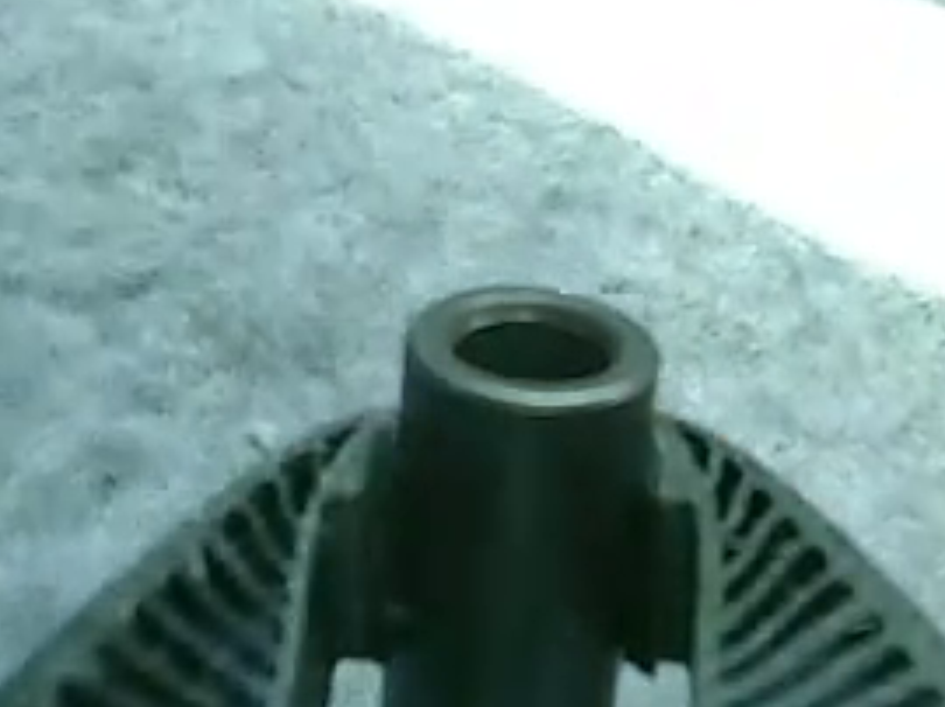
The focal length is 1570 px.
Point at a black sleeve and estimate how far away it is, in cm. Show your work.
Location: (519, 474)
Endpoints: (367, 544), (654, 550)
Apparent size = √((654 − 367)² + (550 − 544)²) = 287 px
True size ≈ 2.1 cm
Depth = focal length × true size / apparent size = 1570 × 2.1 / 287 = 11.5 cm
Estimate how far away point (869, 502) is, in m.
0.231
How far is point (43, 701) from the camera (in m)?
0.089
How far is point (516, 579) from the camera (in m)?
0.115
